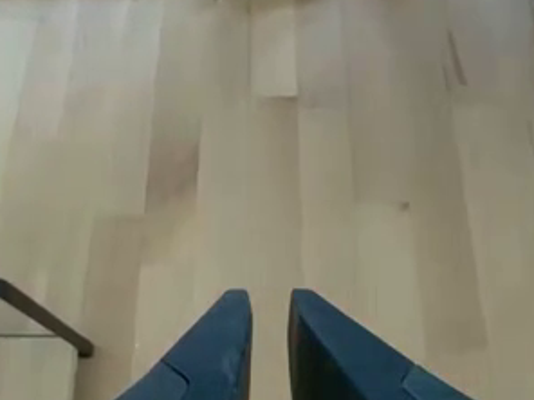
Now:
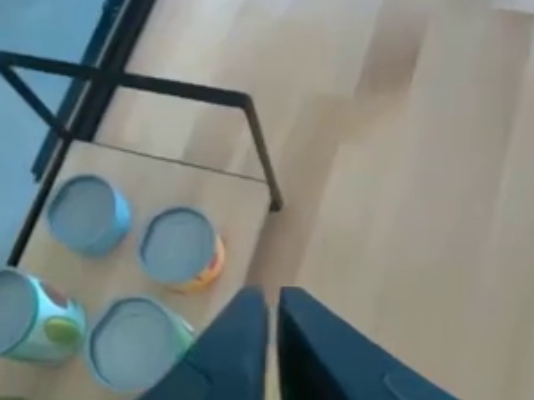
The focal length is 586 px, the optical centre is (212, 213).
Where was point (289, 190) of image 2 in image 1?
[96, 330]
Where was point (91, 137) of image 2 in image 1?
out of view
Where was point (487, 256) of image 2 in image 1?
hidden
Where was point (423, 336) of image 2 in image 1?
out of view
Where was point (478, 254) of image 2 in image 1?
hidden
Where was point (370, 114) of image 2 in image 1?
[165, 226]
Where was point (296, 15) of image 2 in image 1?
[70, 136]
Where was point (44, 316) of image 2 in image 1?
out of view
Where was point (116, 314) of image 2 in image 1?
out of view
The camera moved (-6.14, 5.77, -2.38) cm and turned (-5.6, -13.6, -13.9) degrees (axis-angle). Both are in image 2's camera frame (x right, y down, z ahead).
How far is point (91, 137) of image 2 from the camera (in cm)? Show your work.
In image 1: out of view, so can't triangulate
Depth by eye ≈ 59.5 cm
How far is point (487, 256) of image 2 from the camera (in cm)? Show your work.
In image 1: hidden, so can't triangulate
Depth by eye ≈ 47.6 cm
